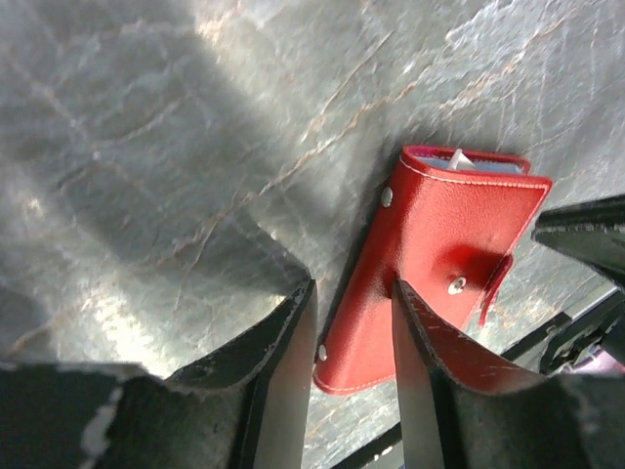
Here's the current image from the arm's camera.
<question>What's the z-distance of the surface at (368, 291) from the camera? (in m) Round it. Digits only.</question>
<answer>0.15</answer>
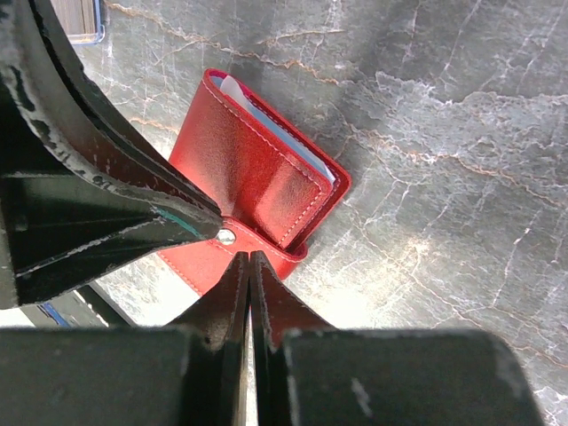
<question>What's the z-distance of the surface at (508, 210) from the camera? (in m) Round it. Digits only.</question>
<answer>0.14</answer>
